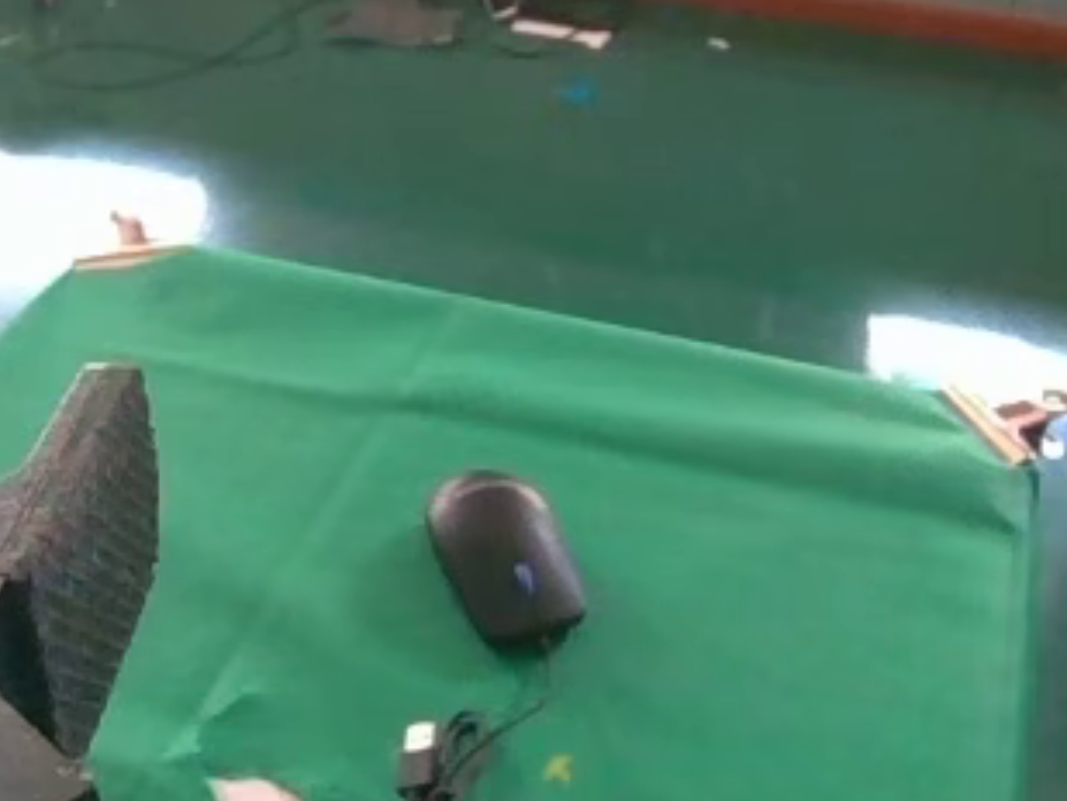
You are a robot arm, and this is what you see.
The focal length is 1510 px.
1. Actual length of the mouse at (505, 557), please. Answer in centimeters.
9.3 cm, roughly.
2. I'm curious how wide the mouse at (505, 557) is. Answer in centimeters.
The mouse at (505, 557): about 5.9 cm.
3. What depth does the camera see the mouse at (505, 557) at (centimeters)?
I'd say 71.0 cm.
